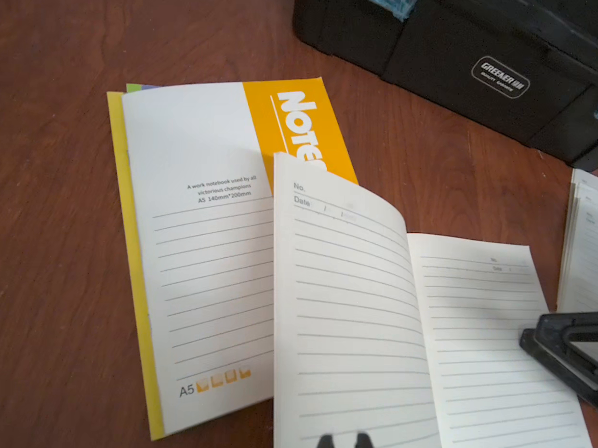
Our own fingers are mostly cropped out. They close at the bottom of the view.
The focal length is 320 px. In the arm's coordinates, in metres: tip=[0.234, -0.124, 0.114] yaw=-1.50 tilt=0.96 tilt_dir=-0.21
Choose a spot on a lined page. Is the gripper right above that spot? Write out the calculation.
Lined page: pixel (351, 358)
Going straight down, the gripper lands at: (301, 438)
Gap right in the picture: about 0.025 m
Gap up in the picture: about 0.034 m
Picture right, in the arm's axes = (cos(yaw), sin(yaw)) = (cos(-1.50), sin(-1.50)) = (0.071, -0.997)
Picture up, in the arm's axes = (-sin(yaw), cos(yaw)) = (0.997, 0.071)
Move = gap right * picture right + gap up * picture up = 0.025 * (0.071, -0.997) + 0.034 * (0.997, 0.071) = (0.036, -0.023) m
Target = tip + move = (0.234, -0.124) + (0.036, -0.023) = (0.270, -0.147) m
Distance to move = sqrt(0.036^2 + (-0.023)^2) = 0.043 m
Lined up (within 0.02 m)? 0.043 >= 0.02, so no
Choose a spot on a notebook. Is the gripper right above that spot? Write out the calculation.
Notebook: pixel (197, 137)
Going straight down, the gripper lands at: (301, 438)
Gap right in the picture: about -0.075 m
Gap up in the picture: about 0.185 m
Picture right, in the arm's axes = (cos(yaw), sin(yaw)) = (cos(-1.50), sin(-1.50)) = (0.071, -0.997)
Picture up, in the arm's axes = (-sin(yaw), cos(yaw)) = (0.997, 0.071)
Move = gap right * picture right + gap up * picture up = -0.075 * (0.071, -0.997) + 0.185 * (0.997, 0.071) = (0.179, 0.088) m
Target = tip + move = (0.234, -0.124) + (0.179, 0.088) = (0.413, -0.036) m
Distance to move = sqrt(0.179^2 + 0.088^2) = 0.199 m
Lined up (within 0.02 m)? 0.199 >= 0.02, so no
